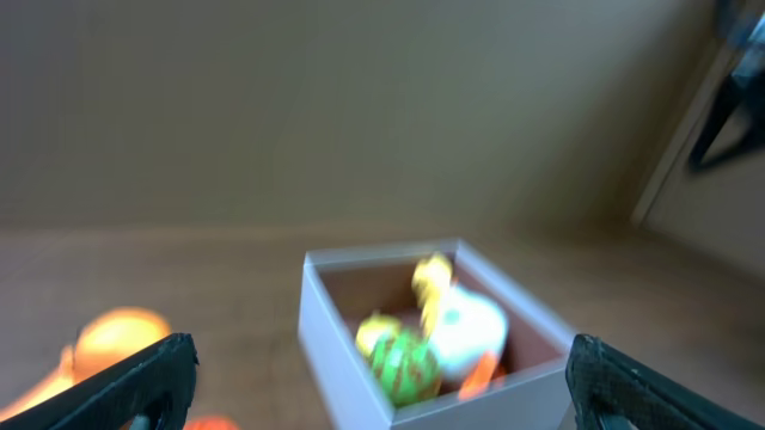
- Would the gripper's fingertips need to travel 40 centimetres or less in a straight line to reach the rounded green toy located at x=402, y=360? (Y/N)
- Y
- With respect to the box located at x=356, y=280, does the rounded green toy located at x=402, y=360 appear down or up in the frame?
- down
- Which way must the box located at x=356, y=280 move, left or right in the image, to line up with the gripper?
- right
